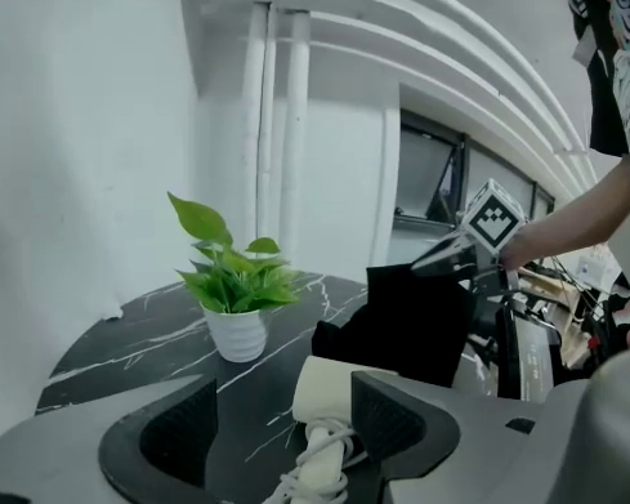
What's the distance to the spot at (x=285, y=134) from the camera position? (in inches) That's 30.5 inches.
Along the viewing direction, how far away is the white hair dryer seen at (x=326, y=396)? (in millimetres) Its depth is about 153 millimetres.
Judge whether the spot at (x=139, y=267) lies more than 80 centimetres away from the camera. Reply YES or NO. NO.
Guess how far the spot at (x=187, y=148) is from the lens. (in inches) Roughly 29.5 inches.
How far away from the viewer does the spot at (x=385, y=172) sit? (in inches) Maybe 43.9 inches.
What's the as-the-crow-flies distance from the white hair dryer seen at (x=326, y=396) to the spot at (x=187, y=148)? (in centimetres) The distance is about 104.4 centimetres.
